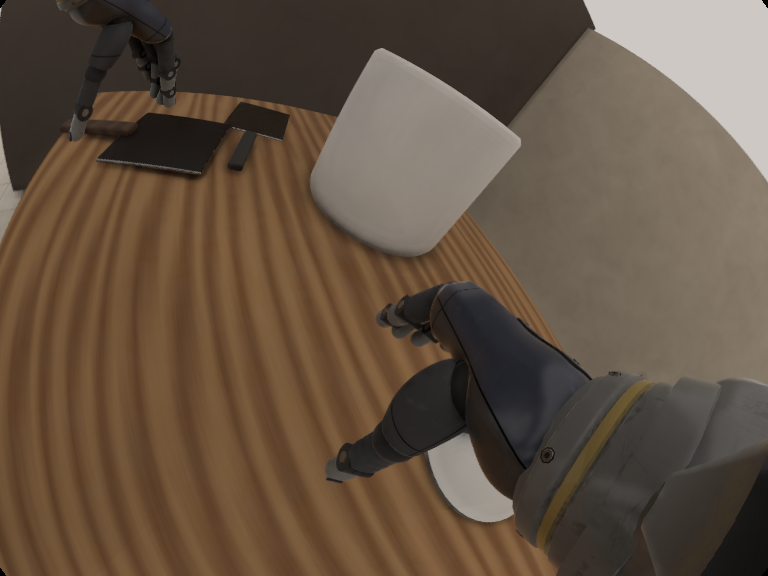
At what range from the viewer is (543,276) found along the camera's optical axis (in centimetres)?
227.8

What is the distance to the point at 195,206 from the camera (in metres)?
0.411

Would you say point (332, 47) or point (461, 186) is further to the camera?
point (332, 47)

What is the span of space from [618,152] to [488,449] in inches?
104.74

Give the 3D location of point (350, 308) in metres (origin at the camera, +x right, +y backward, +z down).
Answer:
(-0.054, -0.457, 0.033)

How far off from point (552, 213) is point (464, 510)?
97.56 inches

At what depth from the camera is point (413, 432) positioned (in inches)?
3.82

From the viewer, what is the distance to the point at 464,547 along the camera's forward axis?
0.278m

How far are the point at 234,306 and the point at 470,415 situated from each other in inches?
14.07

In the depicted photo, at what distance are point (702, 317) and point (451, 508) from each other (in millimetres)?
2454

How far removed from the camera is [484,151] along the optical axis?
16.79 inches

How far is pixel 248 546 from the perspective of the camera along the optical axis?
184 millimetres

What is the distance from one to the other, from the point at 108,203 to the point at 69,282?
16.9 centimetres

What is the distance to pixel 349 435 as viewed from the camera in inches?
12.86

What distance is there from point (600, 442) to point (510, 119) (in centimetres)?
300.5

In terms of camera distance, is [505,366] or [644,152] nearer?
[505,366]

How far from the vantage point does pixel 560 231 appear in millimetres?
2110

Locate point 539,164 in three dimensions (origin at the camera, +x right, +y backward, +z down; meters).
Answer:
(1.405, -2.159, -1.116)

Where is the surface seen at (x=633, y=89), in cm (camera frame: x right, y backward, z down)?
(207.1, -130.3, -164.7)

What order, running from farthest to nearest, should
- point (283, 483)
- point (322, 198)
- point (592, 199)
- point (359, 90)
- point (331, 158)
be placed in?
point (592, 199) → point (322, 198) → point (331, 158) → point (359, 90) → point (283, 483)

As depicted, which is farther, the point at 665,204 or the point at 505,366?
the point at 665,204

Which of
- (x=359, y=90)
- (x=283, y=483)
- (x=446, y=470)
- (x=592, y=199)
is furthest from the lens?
(x=592, y=199)

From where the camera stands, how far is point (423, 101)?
1.222ft
